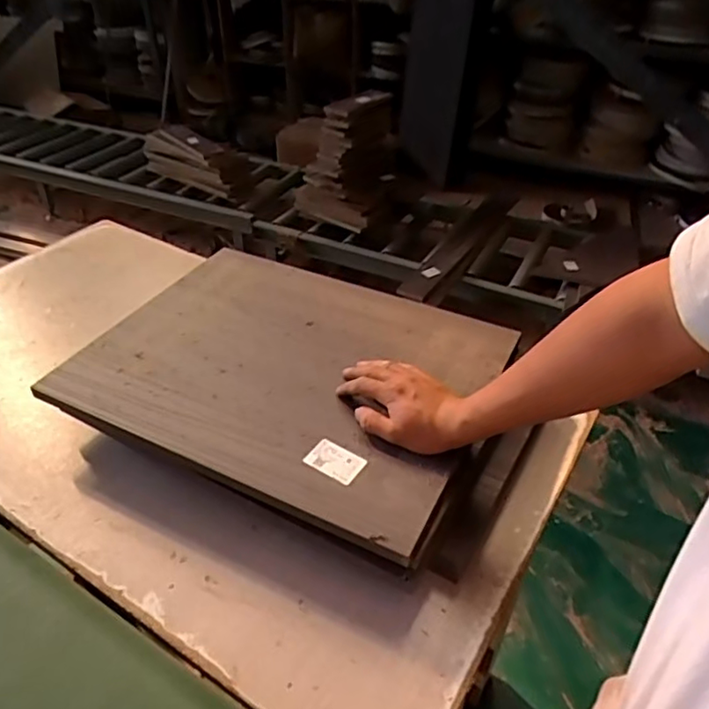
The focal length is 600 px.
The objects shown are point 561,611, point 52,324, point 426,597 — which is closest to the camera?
point 426,597

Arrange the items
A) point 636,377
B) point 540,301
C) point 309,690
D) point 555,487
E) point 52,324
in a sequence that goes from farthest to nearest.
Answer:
point 540,301, point 52,324, point 555,487, point 309,690, point 636,377

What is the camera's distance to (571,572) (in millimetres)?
1523

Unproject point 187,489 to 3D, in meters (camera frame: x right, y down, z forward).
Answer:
(-0.199, 0.162, 0.724)

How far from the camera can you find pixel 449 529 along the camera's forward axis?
65.2cm

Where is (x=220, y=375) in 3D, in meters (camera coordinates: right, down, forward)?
(-0.171, 0.026, 0.769)

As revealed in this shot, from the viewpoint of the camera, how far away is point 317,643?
592 millimetres

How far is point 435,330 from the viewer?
84.6 centimetres

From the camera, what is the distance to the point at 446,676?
0.568 m

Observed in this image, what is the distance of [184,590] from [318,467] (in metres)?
0.188

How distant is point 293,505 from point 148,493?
0.698 feet

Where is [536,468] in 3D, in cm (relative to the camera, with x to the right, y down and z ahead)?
(23.0, 14.4, 76.6)

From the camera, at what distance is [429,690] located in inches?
22.03

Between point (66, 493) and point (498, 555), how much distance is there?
51.4 centimetres

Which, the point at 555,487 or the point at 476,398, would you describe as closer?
the point at 476,398

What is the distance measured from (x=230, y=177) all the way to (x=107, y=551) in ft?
7.482

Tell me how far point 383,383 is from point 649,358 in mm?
294

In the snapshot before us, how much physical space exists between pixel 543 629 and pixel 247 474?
3.556 feet

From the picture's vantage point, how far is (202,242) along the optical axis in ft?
9.341

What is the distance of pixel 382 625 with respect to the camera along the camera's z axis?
0.610 metres

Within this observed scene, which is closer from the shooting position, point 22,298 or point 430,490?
point 430,490

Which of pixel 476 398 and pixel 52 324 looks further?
pixel 52 324

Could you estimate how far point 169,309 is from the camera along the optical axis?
2.881 ft
